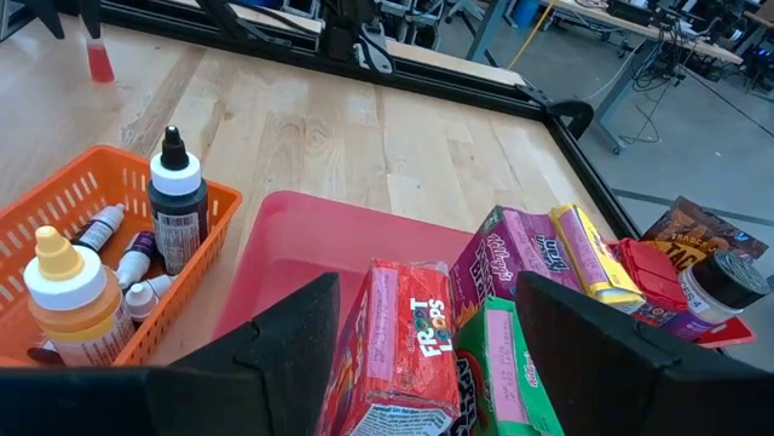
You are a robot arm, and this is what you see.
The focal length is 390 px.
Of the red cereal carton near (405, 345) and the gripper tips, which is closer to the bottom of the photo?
The red cereal carton near (405, 345).
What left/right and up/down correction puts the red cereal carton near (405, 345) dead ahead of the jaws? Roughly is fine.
Left by 4 millimeters; down by 54 millimeters.
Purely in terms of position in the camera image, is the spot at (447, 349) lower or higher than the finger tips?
Lower.
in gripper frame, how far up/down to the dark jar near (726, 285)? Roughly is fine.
Down by 96 millimeters.
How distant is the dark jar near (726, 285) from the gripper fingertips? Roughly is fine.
Roughly 314 millimeters.
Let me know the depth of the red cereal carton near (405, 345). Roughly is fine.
Roughly 168 millimeters.
